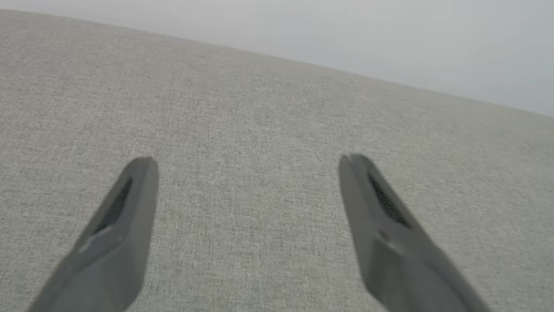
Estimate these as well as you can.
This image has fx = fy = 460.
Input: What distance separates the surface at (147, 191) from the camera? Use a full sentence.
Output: The surface at (147, 191) lies at roughly 93 mm from the camera.
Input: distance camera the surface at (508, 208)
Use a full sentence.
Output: The estimated depth of the surface at (508, 208) from the camera is 306 mm.
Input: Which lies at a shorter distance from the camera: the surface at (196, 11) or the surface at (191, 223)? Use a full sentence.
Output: Looking at the surface at (196, 11) and the surface at (191, 223), the camera sits closer to the surface at (191, 223).
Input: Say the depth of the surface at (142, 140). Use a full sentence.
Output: The surface at (142, 140) appears at a camera distance of 289 mm.
